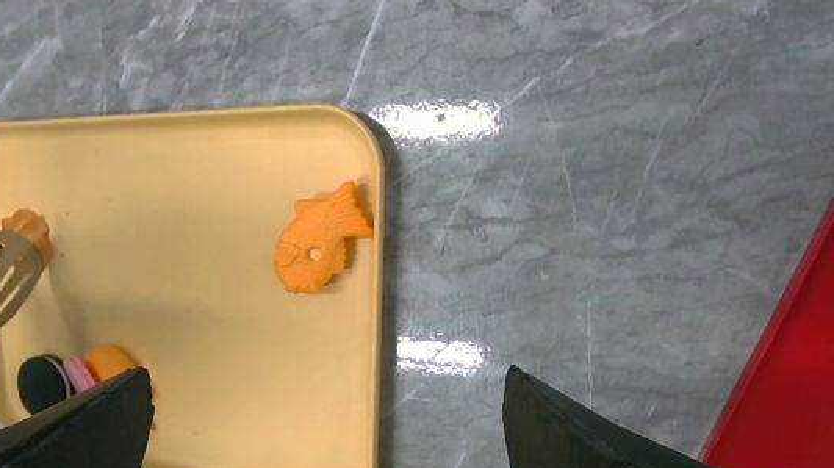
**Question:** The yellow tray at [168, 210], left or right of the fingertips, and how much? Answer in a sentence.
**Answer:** The sideways correction needed to align the end effector with the yellow tray at [168, 210] is 0.100 m to the left.

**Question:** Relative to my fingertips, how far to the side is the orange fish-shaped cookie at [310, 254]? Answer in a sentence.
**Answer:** The side-to-side move that centers the gripper on the orange fish-shaped cookie at [310, 254] is 0.013 m to the left.

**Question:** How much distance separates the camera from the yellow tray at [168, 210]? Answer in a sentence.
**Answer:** Relative to the camera, the yellow tray at [168, 210] sits at a depth of 0.361 m.

